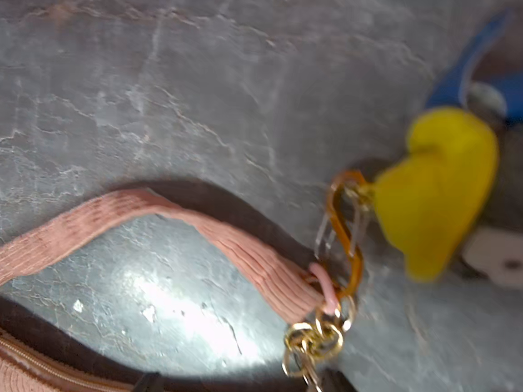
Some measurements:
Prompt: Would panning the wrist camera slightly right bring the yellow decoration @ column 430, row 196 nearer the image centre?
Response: Yes

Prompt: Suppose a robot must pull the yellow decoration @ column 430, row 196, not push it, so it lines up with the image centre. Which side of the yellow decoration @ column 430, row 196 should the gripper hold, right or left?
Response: Left

